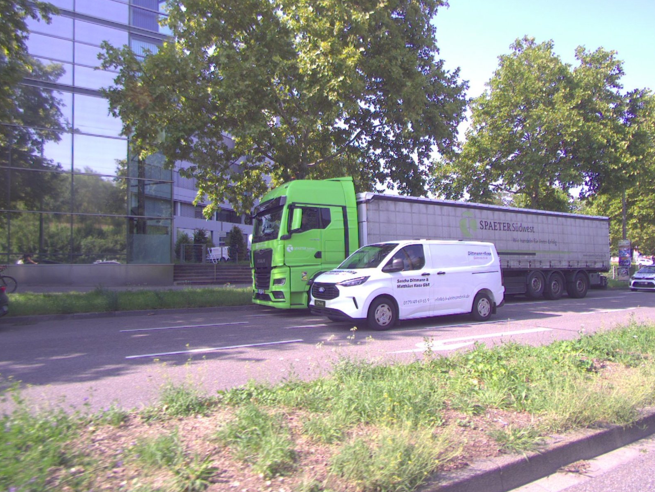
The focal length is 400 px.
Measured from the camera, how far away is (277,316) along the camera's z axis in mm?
10582

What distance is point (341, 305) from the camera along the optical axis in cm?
872

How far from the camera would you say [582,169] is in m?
23.6

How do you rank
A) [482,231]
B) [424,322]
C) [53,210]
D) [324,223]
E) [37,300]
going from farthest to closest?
1. [53,210]
2. [482,231]
3. [37,300]
4. [324,223]
5. [424,322]

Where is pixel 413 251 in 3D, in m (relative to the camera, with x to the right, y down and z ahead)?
(2.04, 0.13, 9.73)

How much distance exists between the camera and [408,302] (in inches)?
351

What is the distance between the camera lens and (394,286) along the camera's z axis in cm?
875

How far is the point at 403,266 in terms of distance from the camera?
8.93 metres

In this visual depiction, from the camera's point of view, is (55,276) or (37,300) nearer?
(37,300)

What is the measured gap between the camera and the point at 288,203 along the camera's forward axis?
1097cm

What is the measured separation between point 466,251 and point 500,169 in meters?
14.8

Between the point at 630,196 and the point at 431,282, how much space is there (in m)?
29.4

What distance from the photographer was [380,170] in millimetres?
19159

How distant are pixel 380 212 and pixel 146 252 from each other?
14.8 meters

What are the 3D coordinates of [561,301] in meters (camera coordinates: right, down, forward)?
(8.32, 1.91, 14.71)

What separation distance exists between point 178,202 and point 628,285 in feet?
164

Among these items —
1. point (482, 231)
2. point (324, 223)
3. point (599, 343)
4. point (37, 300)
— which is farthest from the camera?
point (482, 231)

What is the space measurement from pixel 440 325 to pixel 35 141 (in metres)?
27.8

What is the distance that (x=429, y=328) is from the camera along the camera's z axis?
27.8 feet

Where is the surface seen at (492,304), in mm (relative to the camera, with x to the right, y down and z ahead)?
(4163, 1429, 10370)

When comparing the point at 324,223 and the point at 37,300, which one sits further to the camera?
the point at 37,300

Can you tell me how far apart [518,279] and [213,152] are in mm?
12442
